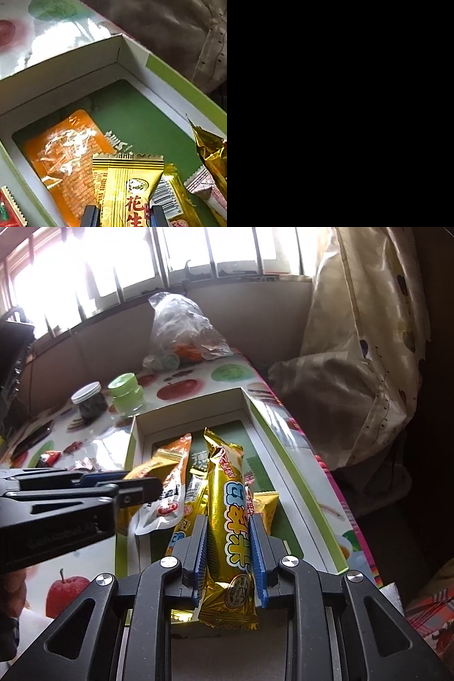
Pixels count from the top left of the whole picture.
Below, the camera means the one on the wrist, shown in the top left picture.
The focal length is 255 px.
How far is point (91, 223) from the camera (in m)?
0.103
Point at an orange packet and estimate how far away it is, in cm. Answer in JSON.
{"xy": [69, 157], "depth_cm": 17.2}
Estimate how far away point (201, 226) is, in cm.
14.4
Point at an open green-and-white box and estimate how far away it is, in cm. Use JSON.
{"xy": [48, 68], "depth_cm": 19.6}
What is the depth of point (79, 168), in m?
0.166
